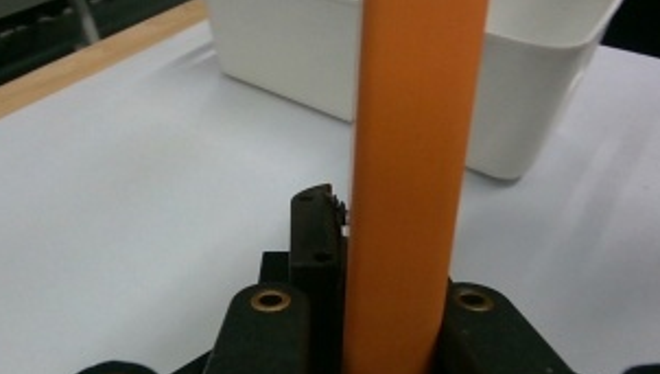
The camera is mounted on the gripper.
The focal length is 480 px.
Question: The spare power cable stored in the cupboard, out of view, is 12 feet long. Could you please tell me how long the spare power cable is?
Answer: The spare power cable is 12 feet long.

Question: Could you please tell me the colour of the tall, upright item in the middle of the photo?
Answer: It is orange.

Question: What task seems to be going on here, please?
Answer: Picking up or moving an object

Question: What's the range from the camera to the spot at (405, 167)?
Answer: Somewhere near 6.1cm.

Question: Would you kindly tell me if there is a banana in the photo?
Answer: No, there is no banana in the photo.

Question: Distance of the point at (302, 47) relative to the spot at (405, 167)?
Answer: Roughly 28.9cm.

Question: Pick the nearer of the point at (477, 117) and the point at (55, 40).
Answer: Going with the point at (477, 117).

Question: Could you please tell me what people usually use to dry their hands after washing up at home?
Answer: People usually use a towel to dry their hands.

